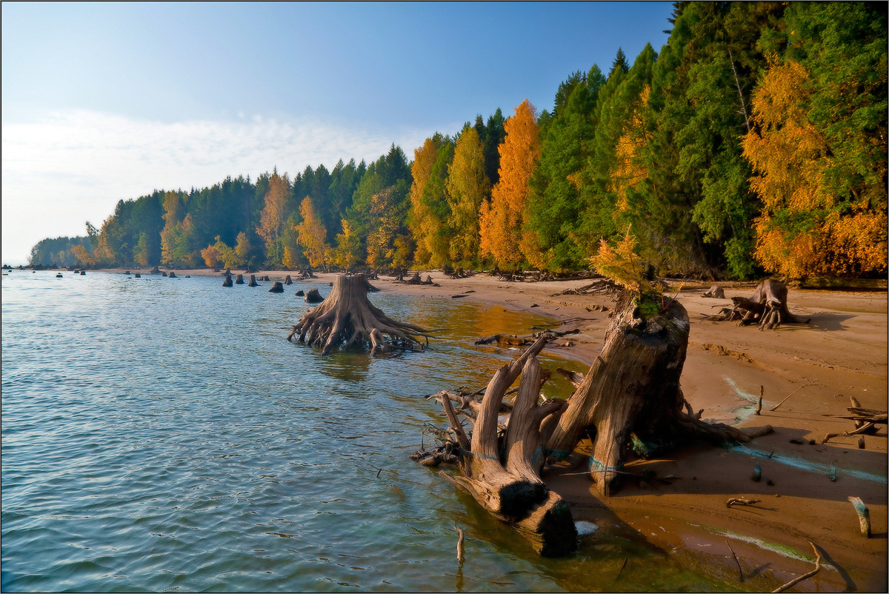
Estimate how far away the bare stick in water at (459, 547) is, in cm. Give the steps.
Edge pixels: (456, 526), (460, 563)
Real size ≈ 38.5 cm
Apparent size = sqrt((460 - 456)^2 + (563 - 526)^2) = 37 px
Focal length ≈ 460 px
Distance from the camera = focal length * real size / apparent size = 460 * 38.5 / 37 = 478.6 cm
